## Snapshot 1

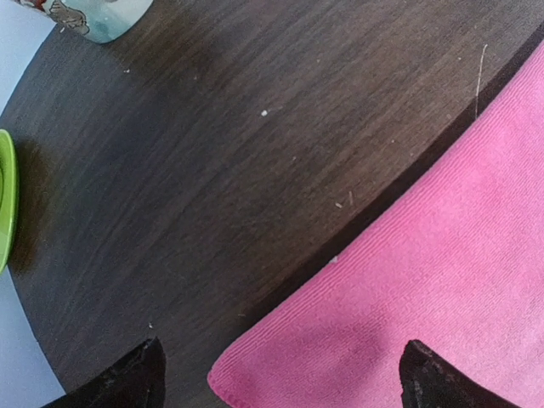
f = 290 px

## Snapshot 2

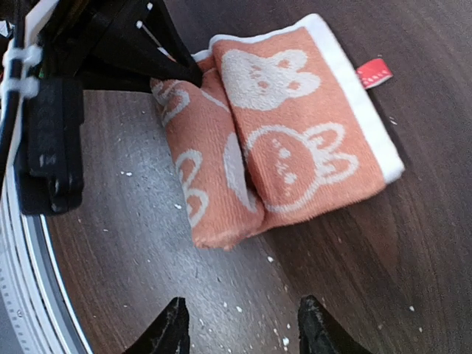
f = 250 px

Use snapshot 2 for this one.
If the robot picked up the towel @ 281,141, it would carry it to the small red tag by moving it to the right in the frame.
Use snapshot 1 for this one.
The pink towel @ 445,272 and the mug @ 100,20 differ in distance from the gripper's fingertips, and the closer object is the pink towel.
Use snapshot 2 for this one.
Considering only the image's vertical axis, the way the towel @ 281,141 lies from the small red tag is down.
